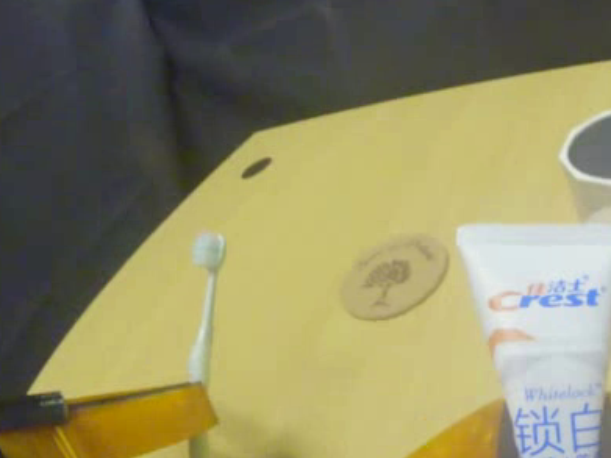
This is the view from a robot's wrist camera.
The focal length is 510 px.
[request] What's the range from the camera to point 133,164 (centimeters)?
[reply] That's 98.5 centimeters.
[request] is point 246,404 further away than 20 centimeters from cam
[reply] yes
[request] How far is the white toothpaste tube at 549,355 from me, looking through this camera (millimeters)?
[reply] About 120 millimeters from the camera.
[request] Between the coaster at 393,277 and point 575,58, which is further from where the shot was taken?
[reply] That's point 575,58.
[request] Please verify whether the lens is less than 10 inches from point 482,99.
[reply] no
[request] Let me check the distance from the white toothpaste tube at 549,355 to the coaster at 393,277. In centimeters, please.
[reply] I'd say 25.1 centimeters.
